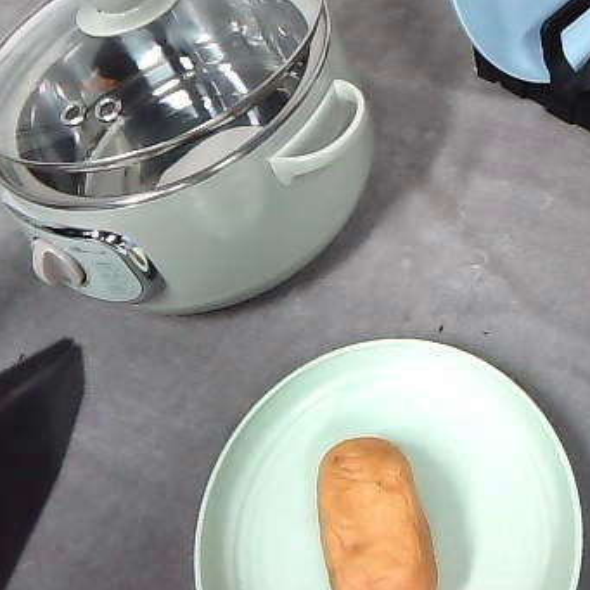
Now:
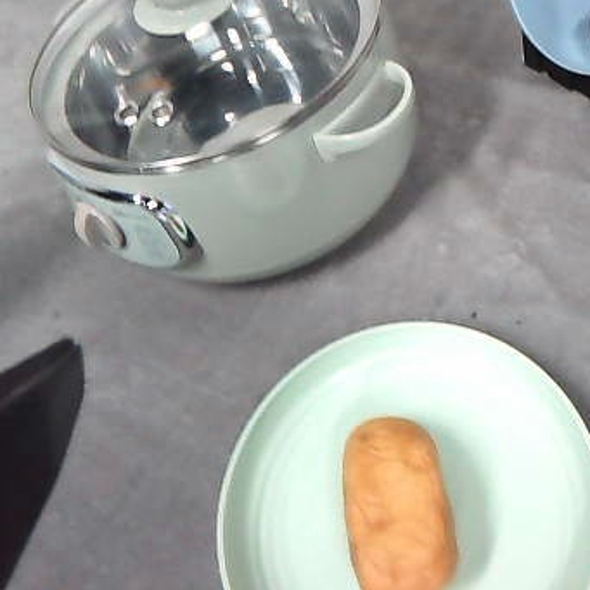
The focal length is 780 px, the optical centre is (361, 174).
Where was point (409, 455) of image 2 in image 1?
[382, 476]
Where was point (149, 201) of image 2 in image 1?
[108, 235]
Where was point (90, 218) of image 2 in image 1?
[48, 256]
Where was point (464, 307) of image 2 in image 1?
[431, 321]
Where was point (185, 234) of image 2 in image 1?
[147, 266]
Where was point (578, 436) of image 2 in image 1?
[549, 444]
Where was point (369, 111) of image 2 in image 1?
[324, 130]
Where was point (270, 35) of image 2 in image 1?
[223, 60]
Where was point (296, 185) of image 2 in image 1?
[255, 211]
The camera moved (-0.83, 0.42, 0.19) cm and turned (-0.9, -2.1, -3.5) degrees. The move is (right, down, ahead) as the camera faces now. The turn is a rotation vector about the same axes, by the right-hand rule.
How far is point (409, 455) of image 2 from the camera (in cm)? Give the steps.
Same point in image 1: (382, 476)
Lens distortion: small
With the camera's turn undone = (382, 476) rotated by (0.9, 2.1, 3.5) degrees = (392, 464)
Parallax in x = 392 - 409 = -17 px
Pixels from centre = 392 - 361 = 31 px
Depth = (focal length * move right - pixels from centre * move ahead) / parallax = (780 * (-0.83) - 31 * 0.19) / (-17) = (-647.4 - 5.89) / (-17) = -653.29 / (-17) = 38.4 cm
